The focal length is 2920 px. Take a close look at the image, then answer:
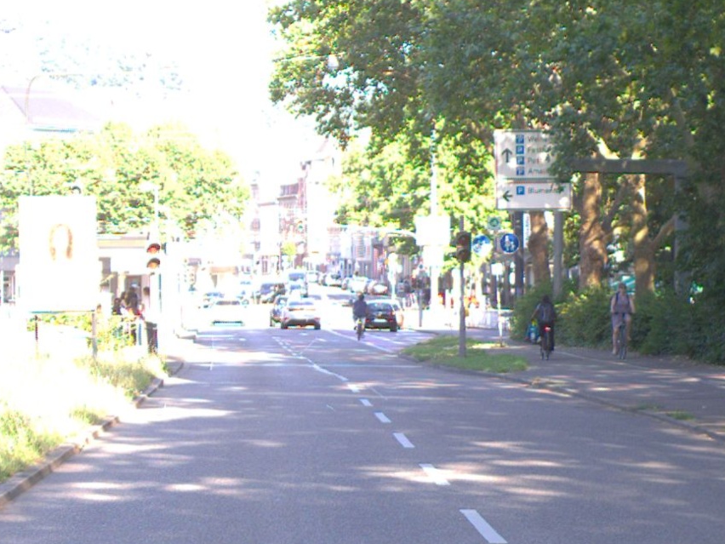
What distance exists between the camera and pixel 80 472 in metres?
25.1

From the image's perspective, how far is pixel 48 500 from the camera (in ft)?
71.1

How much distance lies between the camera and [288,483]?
78.5 feet

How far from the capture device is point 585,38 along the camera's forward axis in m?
58.0

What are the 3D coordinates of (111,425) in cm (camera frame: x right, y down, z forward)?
(-277, 168, 3206)

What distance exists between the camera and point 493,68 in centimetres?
5998

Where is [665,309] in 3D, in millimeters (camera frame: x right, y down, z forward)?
(7609, 927, 73518)

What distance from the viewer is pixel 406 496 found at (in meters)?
22.3

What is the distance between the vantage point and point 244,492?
22739 millimetres

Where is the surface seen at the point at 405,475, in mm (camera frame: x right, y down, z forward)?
(372, 1736, 24990)

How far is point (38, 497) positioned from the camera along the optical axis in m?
21.8

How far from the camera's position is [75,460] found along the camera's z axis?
25.9 m
